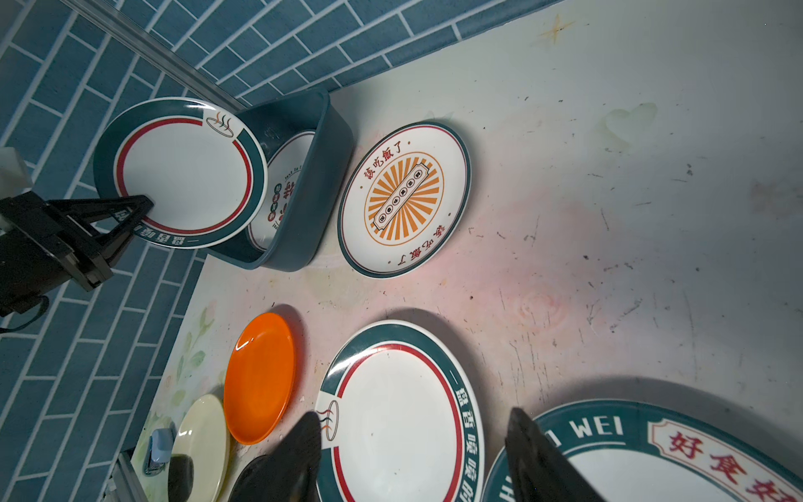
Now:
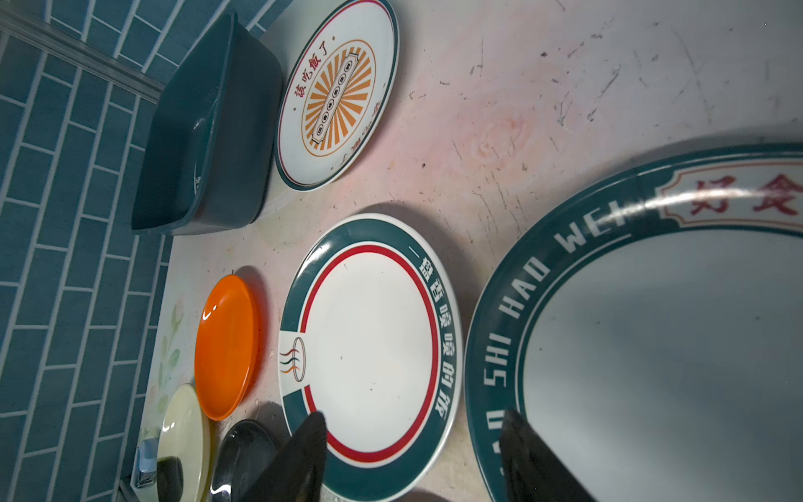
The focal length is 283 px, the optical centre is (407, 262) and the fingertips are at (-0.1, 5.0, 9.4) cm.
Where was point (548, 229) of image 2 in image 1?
[566, 415]
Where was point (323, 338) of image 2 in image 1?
[357, 409]
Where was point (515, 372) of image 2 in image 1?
out of view
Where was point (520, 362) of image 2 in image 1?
out of view
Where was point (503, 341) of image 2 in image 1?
[515, 484]
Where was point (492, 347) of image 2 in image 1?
[506, 487]
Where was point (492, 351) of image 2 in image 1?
[506, 490]
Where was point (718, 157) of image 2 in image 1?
[694, 425]
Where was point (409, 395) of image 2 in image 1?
[429, 492]
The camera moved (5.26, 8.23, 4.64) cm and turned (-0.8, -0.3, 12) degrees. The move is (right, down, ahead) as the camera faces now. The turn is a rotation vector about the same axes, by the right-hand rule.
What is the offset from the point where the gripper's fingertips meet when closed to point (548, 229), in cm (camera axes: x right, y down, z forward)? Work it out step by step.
In image 1: (566, 415)
Lens distortion: small, but non-square pixels can throw off triangulation
Estimated depth ~ 13.8 cm
Right of the camera = (x - centre x) * depth / focal length = (548 - 407) * 13.8 / 283 = 6.9 cm
Down from the camera = (y - centre y) * depth / focal length = (229 - 262) * 13.8 / 283 = -1.6 cm
Offset = (right, down, depth) - fingertips = (6.9, -1.6, 13.8) - (-0.1, 5.0, 9.4) = (7.0, -6.6, 4.4) cm
If I closed now, would that point be between the fingertips? no
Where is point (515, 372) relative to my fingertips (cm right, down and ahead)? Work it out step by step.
In image 1: out of view, so can't triangulate
Estimated depth ~ 14.4 cm
Right of the camera ~ 5.5 cm
Down from the camera ~ 5.2 cm
Offset = (right, down, depth) - fingertips = (5.5, 5.2, 14.4) - (-0.1, 5.0, 9.4) = (5.6, 0.2, 5.0) cm
If I closed now, would that point be between the fingertips? no
